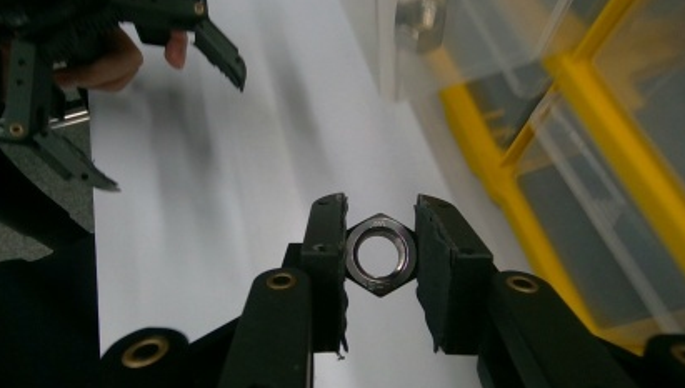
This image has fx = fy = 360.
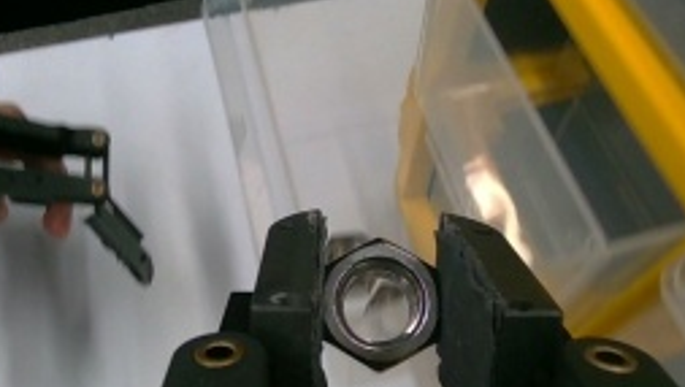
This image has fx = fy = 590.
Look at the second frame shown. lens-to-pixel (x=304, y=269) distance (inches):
3
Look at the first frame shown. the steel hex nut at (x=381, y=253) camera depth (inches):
10
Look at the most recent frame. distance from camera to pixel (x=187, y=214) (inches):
14
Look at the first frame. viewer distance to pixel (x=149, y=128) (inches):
12
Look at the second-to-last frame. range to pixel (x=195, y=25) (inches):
8
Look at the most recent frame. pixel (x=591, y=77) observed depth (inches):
11
